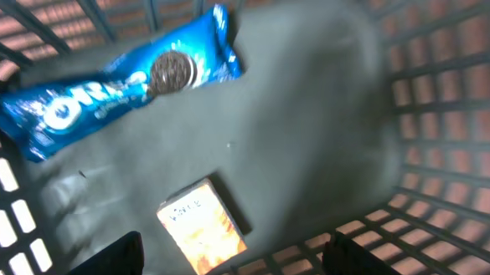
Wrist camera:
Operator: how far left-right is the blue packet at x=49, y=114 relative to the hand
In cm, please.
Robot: 13.9 cm left, more or less.
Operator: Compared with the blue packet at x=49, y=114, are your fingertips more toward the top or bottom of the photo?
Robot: The fingertips are closer to the bottom edge than the blue packet at x=49, y=114.
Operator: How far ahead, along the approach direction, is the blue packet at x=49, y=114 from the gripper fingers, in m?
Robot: Approx. 0.125 m.
